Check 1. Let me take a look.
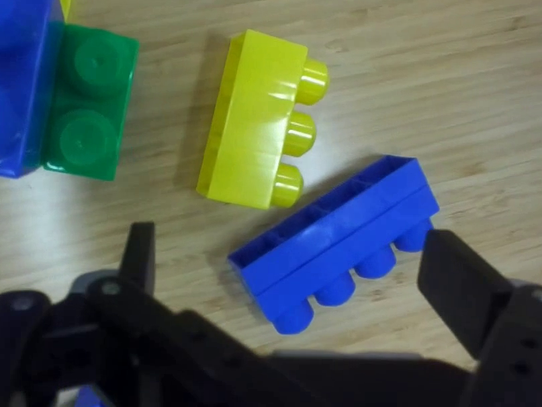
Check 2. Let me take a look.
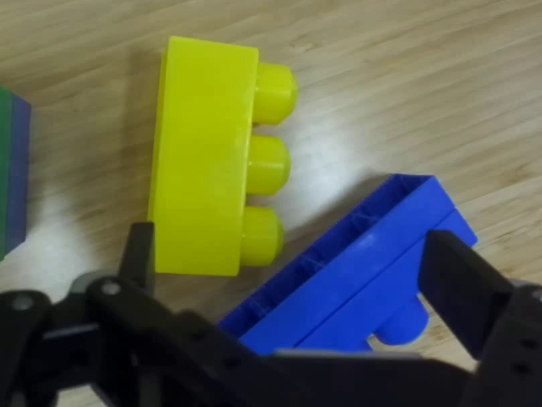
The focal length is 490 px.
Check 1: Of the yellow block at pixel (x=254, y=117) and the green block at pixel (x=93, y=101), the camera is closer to the green block.
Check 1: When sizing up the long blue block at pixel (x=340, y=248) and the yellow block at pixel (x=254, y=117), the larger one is the long blue block.
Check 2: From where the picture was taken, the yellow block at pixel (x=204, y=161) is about 19.0 cm away.
